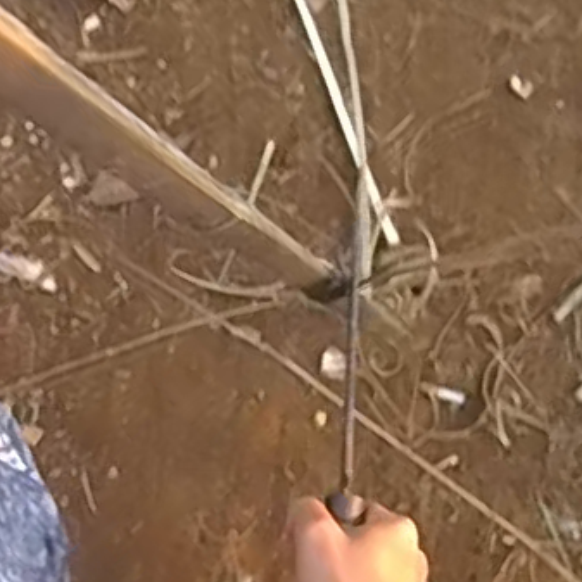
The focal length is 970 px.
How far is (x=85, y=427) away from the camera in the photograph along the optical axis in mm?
942

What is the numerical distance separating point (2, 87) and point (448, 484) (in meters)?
0.633

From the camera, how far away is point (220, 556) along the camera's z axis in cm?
85.1

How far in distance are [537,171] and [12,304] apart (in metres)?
0.562

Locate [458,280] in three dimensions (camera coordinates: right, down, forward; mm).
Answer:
(168, -9, 962)

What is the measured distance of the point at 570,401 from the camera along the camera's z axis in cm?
89.3

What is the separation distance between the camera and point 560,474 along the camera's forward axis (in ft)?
2.817

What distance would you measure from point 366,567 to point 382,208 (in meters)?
0.521

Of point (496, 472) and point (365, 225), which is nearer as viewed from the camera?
point (496, 472)

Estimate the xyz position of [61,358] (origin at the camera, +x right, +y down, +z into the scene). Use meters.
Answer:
(-0.227, 0.069, 0.978)

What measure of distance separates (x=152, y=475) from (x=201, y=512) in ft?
0.212

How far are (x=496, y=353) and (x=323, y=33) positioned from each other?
1.412 feet

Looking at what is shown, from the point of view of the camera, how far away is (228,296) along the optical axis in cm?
97.6

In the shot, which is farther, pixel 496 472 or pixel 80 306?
pixel 80 306

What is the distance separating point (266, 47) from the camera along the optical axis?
3.690 feet

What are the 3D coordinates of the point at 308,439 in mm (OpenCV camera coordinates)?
(17, 139, 896)

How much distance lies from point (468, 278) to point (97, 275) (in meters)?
0.377

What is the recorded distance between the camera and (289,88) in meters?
1.092

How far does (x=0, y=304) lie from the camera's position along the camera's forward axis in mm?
1012

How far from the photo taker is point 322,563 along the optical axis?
1.726ft
